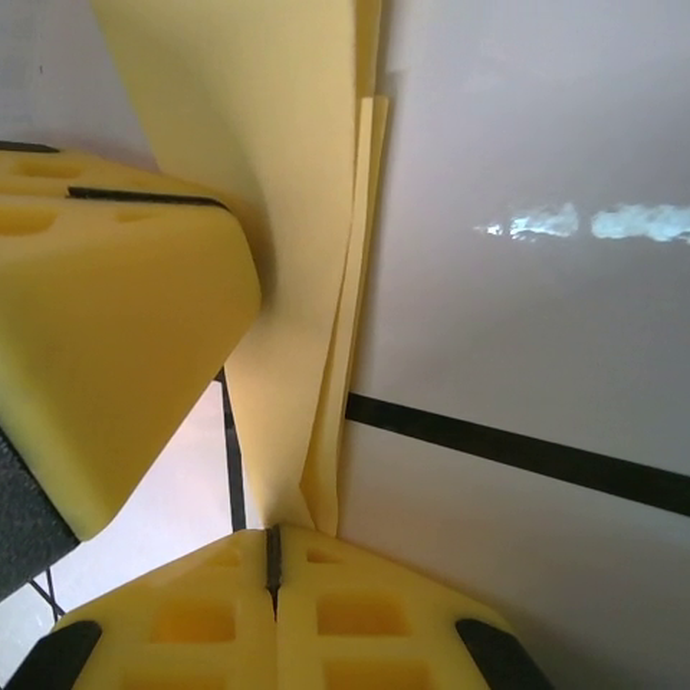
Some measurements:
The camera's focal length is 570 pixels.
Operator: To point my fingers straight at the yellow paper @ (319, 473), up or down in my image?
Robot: up
